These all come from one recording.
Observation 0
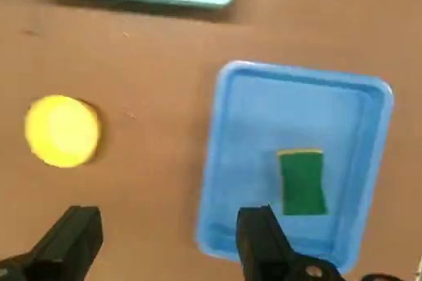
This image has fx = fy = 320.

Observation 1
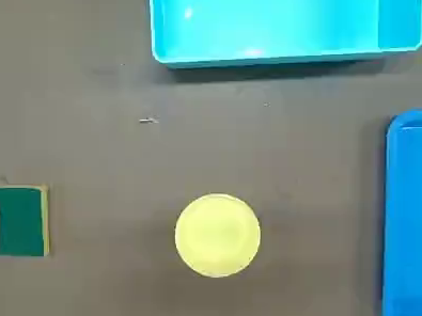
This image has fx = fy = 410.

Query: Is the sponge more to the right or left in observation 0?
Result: right
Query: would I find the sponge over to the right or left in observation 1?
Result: left
